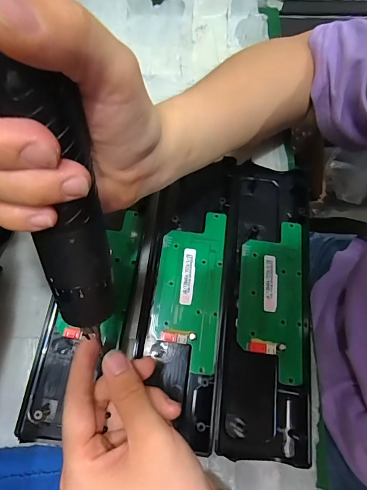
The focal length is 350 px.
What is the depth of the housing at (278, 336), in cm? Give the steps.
Edge pixels: (276, 171), (261, 461)
Actual size ~ 25.2 cm
Apparent size = sqrt((276 - 261)**2 + (461 - 171)**2) = 290 px
Distance from the camera = focal length * actual size / apparent size = 350 * 25.2 / 290 = 30.4 cm
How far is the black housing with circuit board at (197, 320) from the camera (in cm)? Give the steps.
Edge pixels: (223, 160), (201, 455)
Actual size ~ 25.6 cm
Apparent size = sqrt((223 - 201)**2 + (455 - 160)**2) = 296 px
Distance from the camera = focal length * actual size / apparent size = 350 * 25.6 / 296 = 30.3 cm
